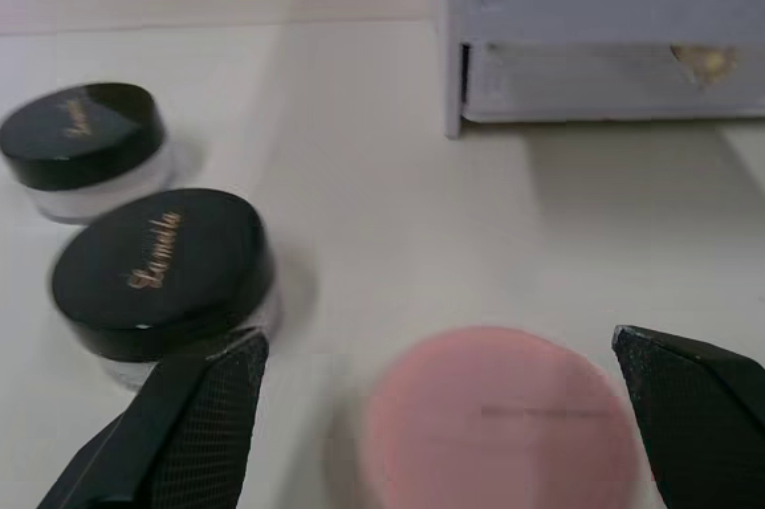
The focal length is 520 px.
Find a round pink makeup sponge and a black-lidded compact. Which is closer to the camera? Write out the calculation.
Round pink makeup sponge: pixel (500, 463), depth ≈ 9.9 cm
Black-lidded compact: pixel (171, 271), depth ≈ 12.1 cm
Compare the depths: 9.9 < 12.1
Closer: round pink makeup sponge
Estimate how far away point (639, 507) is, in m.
0.10
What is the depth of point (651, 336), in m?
0.09
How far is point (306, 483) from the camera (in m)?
0.11
